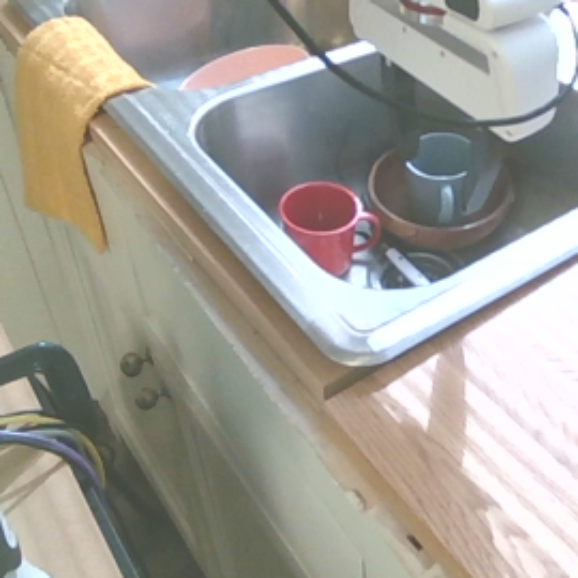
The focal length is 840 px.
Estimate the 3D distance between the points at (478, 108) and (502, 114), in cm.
2.5
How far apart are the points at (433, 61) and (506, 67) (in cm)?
8.8
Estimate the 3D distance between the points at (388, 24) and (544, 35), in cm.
14.3
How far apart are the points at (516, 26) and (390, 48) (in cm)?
14.0
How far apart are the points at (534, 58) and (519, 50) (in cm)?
1.3
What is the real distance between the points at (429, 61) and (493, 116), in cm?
7.2
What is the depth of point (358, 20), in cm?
65.4
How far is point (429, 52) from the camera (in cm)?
58.6
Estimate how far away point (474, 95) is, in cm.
55.9
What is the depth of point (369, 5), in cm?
63.2
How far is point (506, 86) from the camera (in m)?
0.519
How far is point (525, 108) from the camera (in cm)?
52.9
